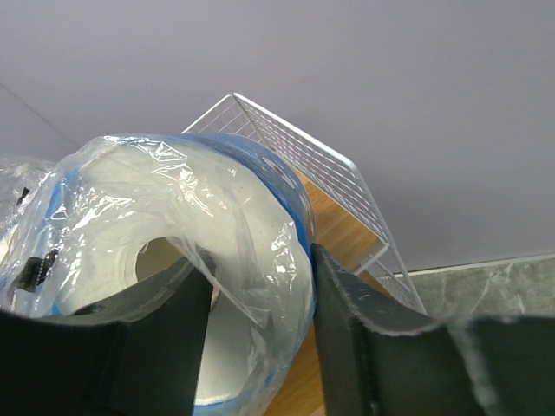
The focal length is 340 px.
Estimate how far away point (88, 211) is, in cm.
12.8
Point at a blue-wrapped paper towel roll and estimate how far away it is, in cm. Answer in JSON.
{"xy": [214, 194], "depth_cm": 12.3}
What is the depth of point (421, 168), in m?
0.46
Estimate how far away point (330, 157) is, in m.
0.20
